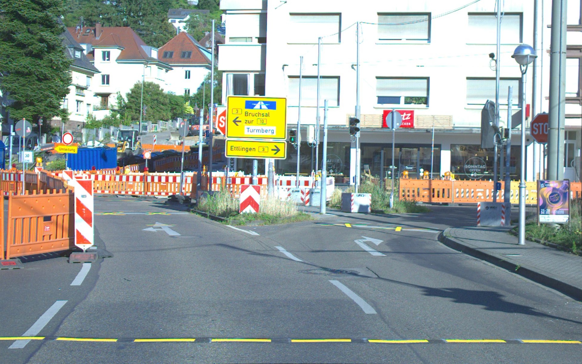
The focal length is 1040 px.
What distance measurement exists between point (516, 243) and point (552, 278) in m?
6.03

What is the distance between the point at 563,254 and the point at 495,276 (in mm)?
3258

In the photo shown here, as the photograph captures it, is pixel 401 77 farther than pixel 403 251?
Yes

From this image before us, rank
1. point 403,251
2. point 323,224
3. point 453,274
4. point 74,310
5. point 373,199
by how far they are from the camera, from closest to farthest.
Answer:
point 74,310
point 453,274
point 403,251
point 323,224
point 373,199

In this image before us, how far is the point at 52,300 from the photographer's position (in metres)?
11.6

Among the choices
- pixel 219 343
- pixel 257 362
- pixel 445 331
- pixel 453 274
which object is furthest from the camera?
pixel 453 274

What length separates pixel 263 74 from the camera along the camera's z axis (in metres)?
50.8

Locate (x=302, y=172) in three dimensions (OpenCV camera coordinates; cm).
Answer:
(67, -27, 5001)

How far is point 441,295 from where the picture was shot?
12343mm

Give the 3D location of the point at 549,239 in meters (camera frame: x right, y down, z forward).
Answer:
(5.04, 1.17, 20.13)

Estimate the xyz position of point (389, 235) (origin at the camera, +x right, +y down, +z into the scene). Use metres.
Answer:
(2.25, 1.27, 23.30)

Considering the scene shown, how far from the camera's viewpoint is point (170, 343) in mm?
8942

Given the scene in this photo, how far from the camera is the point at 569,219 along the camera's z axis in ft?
70.3

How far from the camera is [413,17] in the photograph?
48.8 metres

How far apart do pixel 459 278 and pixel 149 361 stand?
7125mm

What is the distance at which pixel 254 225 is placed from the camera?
2640 cm

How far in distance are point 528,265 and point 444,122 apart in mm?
31873

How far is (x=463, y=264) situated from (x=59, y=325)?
8.45 metres

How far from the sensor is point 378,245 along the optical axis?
2046 cm

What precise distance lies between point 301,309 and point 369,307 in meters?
0.78

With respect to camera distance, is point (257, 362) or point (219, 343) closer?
point (257, 362)

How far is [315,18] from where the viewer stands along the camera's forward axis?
49.7 meters

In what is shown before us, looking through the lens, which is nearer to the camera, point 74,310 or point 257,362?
point 257,362
